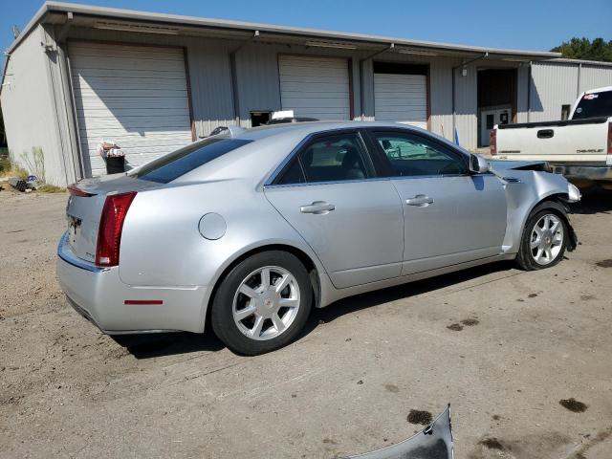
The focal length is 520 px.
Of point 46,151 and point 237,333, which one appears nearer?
point 237,333

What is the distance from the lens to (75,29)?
13945mm

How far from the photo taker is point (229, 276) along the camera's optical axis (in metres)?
3.35

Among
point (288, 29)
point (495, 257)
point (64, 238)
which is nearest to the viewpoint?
point (64, 238)

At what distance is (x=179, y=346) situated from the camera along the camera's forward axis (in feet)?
12.6

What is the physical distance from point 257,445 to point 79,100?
46.3 ft

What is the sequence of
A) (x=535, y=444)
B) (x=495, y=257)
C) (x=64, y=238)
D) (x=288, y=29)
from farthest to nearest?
(x=288, y=29), (x=495, y=257), (x=64, y=238), (x=535, y=444)

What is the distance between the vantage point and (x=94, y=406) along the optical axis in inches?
119

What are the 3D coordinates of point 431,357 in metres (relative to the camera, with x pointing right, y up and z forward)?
(0.84, -0.85, 3.46)

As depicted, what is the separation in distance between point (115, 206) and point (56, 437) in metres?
1.33

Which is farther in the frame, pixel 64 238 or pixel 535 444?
pixel 64 238

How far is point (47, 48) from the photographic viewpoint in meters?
13.6

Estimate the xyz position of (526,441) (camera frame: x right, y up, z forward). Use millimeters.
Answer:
(1080, -1038, 2547)

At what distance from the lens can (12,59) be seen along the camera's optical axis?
18.7m

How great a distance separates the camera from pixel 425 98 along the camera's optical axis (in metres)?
21.2

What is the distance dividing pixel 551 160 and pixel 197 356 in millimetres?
6832

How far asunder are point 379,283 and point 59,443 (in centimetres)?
245

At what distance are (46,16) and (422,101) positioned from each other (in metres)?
13.9

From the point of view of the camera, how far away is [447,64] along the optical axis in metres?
21.5

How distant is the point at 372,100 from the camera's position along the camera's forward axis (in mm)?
19609

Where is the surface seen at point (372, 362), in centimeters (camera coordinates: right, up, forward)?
(44, -88, 341)

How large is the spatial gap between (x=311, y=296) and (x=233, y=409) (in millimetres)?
1079

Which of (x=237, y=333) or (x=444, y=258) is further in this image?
(x=444, y=258)
